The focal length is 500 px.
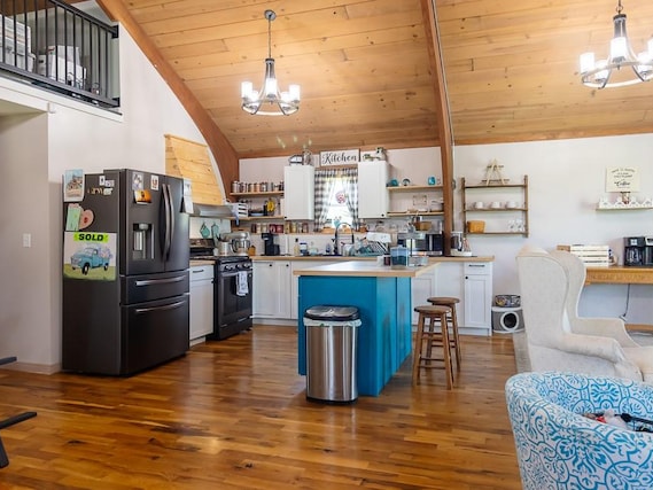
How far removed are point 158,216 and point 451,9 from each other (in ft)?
10.9

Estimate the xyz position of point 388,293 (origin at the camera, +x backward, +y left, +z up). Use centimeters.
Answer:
(-393, -48, -38)

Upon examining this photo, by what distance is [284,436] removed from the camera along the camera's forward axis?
2.86 meters

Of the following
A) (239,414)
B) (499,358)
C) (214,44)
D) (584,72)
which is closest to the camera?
(239,414)

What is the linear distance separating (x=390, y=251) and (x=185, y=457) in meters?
2.25

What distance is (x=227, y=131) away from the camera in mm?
7101

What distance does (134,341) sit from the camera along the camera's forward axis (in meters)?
4.22

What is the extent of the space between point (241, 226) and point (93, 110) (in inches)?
119

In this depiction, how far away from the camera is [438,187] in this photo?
6.47 m

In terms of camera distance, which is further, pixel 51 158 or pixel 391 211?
pixel 391 211

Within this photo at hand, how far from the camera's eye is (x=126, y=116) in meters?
5.26

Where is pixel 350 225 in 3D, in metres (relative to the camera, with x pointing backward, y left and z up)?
(-6.90, -0.33, 0.27)

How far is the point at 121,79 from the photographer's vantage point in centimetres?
521

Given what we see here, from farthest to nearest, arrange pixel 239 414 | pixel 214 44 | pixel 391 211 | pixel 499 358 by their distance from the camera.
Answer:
pixel 391 211, pixel 214 44, pixel 499 358, pixel 239 414

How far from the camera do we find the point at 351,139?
690cm

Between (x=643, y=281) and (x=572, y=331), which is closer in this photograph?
(x=572, y=331)

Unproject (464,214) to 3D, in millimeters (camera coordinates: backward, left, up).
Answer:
(-6595, -1805, 406)

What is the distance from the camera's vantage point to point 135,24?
5.50m

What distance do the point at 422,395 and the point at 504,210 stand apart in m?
3.56

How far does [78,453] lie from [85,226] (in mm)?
2128

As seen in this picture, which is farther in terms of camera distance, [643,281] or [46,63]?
[643,281]

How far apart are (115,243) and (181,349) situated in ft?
4.03

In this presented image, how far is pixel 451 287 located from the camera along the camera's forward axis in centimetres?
590
